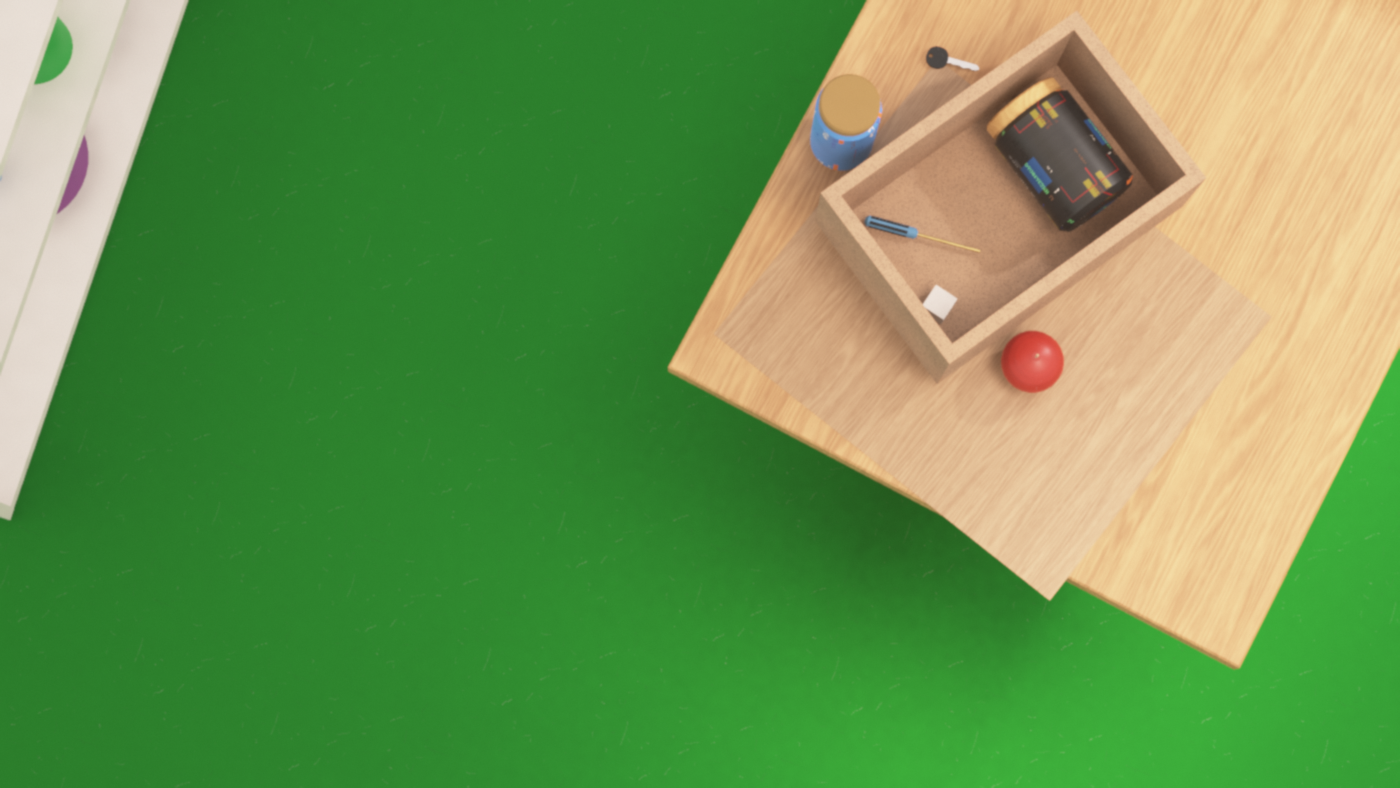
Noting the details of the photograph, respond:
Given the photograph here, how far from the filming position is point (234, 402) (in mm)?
3253

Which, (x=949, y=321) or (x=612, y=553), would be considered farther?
(x=612, y=553)

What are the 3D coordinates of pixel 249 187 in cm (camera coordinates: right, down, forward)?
(-58.6, -26.9, 329.6)

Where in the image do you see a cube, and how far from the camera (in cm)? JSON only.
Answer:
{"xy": [939, 304], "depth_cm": 244.0}

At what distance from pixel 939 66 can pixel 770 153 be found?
2.675ft

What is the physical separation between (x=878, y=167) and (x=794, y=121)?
0.956m

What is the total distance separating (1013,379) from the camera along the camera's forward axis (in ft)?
7.933

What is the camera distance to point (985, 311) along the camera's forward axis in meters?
2.464

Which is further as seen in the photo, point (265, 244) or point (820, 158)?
point (265, 244)

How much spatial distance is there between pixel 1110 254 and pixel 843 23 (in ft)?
3.250

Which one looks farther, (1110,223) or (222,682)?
(222,682)

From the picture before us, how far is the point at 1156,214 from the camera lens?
236.4 centimetres

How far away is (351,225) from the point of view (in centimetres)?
328.9

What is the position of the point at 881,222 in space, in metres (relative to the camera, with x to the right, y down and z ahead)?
(0.177, -0.167, 2.466)

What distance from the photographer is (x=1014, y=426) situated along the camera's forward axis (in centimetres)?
245.0

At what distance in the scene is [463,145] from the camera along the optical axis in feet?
10.844

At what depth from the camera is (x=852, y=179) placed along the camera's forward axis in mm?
2365

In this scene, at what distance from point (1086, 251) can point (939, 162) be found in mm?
205
